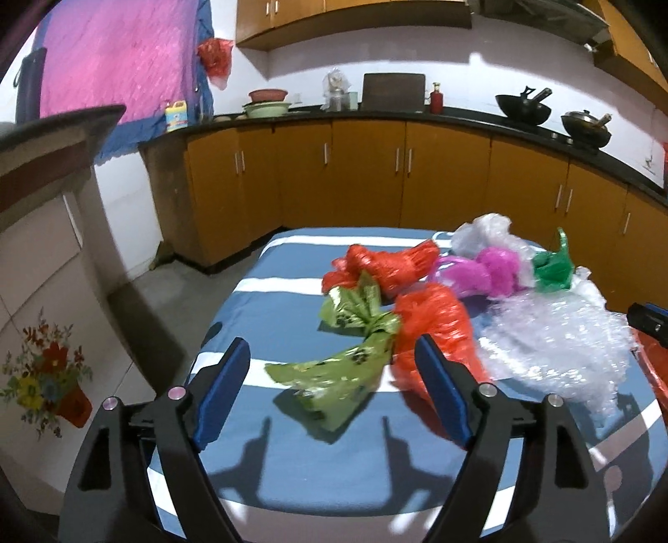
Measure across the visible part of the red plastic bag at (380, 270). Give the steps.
True span ~ 12.2 cm
Edges: (325, 274), (431, 267)
Span in pixels = sqrt((431 - 325)**2 + (274 - 267)**2) = 106 px
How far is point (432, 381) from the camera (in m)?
0.090
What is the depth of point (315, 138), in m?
1.212
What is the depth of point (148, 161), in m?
1.140
